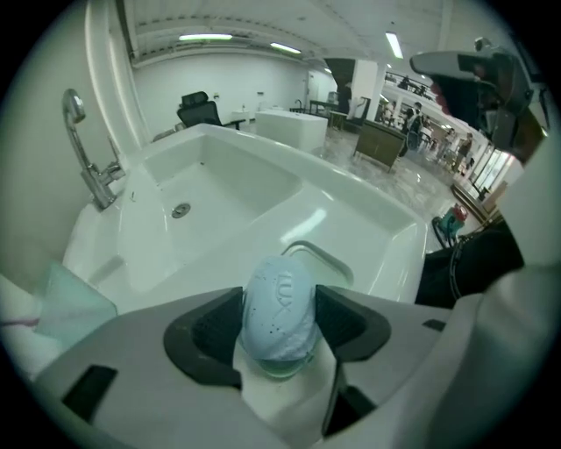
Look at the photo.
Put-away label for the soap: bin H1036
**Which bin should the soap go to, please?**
Bin H1036

**What's the z-distance of the spot at pixel column 249, row 236 from the camera?**
15.9 cm

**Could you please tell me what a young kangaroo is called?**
A young kangaroo is called a joey.

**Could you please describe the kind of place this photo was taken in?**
It is a large, bright indoor space with white walls and ceiling lights.

**What's nearer the camera in this picture, the spot at pixel column 378, row 175 or the spot at pixel column 268, row 235?**
The spot at pixel column 268, row 235

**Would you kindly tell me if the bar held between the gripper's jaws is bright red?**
No, it's light blue.

**So how far away from us is the spot at column 317, row 257 in this picture?**
14.2 cm

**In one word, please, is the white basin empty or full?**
Empty

